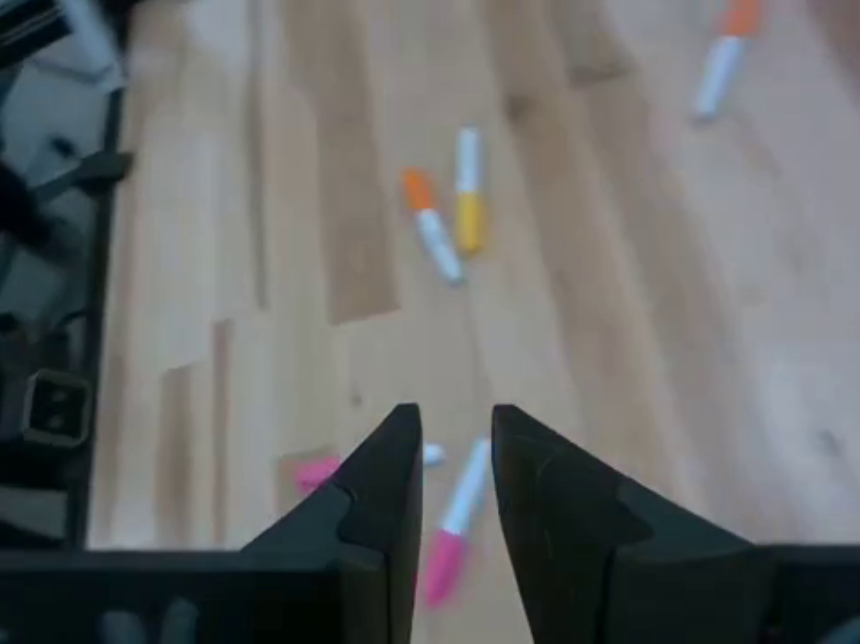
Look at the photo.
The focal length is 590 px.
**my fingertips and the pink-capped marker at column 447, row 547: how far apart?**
20.2 centimeters

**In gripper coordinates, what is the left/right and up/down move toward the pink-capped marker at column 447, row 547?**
1.3 centimeters right, then 15.0 centimeters down

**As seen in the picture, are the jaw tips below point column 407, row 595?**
no

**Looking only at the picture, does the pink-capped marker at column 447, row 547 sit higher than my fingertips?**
no

